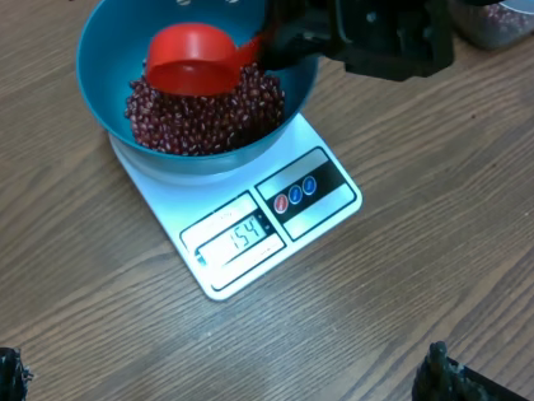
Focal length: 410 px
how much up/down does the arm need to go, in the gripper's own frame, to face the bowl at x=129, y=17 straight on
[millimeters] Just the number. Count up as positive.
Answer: +77
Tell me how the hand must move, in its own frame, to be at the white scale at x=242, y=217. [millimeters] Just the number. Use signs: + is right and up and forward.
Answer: (+14, -68, +232)
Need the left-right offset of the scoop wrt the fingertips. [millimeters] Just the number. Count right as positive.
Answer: -17
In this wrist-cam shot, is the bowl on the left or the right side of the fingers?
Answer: left
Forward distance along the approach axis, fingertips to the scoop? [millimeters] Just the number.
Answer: 199
